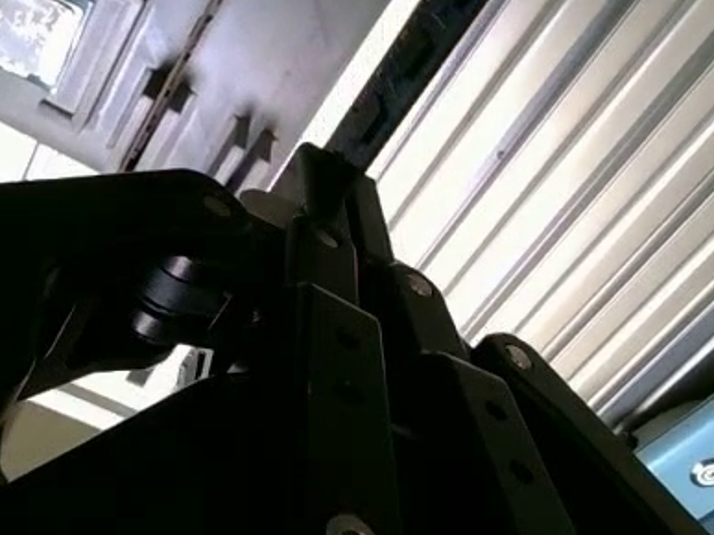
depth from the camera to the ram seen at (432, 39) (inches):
5.5
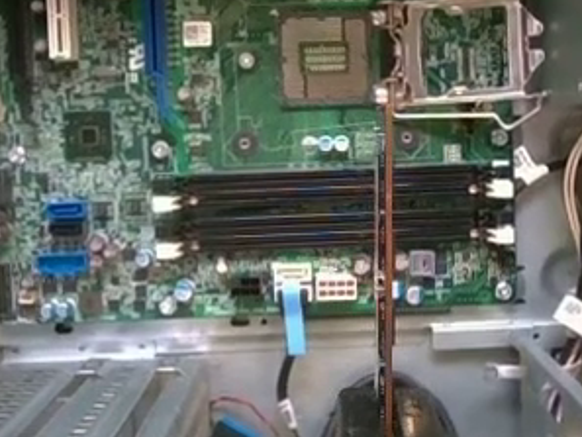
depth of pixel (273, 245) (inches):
14.1
